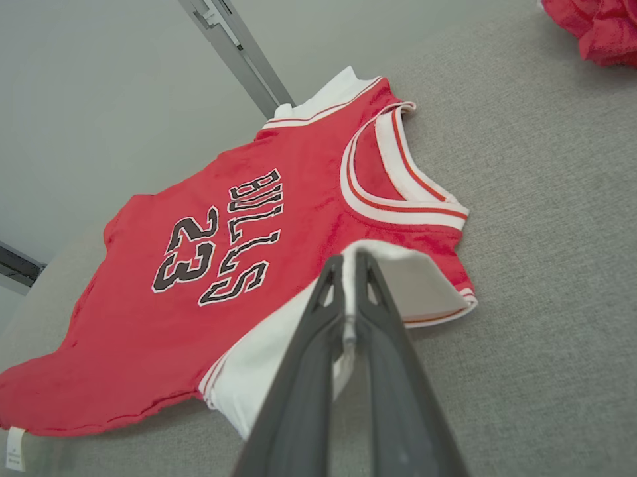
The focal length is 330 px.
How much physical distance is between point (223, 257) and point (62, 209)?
95.6 cm

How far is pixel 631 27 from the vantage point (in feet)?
0.59

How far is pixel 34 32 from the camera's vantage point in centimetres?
64.7

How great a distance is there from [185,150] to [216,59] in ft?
0.82

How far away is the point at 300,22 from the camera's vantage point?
2.082 ft

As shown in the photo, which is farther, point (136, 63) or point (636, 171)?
point (136, 63)

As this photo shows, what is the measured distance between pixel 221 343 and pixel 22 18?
0.82 meters

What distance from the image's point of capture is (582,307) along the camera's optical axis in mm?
150

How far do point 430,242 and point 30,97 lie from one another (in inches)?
37.47

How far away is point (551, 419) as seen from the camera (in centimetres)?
13.8

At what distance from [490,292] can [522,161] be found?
0.313 feet

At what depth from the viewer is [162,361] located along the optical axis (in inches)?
9.86

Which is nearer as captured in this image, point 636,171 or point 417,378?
point 417,378

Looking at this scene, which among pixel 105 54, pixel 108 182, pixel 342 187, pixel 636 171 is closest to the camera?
pixel 636 171

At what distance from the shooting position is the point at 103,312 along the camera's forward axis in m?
0.35

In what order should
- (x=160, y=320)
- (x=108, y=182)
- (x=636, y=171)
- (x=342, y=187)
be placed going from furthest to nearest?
(x=108, y=182) > (x=160, y=320) > (x=342, y=187) > (x=636, y=171)

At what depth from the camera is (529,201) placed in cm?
18.9

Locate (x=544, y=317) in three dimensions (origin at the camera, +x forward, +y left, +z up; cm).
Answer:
(15.6, -11.3, -4.0)

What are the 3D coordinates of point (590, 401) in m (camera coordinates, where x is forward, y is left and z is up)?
(0.134, -0.119, -0.072)

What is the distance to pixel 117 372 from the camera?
0.862 ft

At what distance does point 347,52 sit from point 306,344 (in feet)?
2.40

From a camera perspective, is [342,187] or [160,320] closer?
[342,187]

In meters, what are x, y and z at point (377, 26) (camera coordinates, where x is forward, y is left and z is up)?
(0.637, -0.118, 0.424)
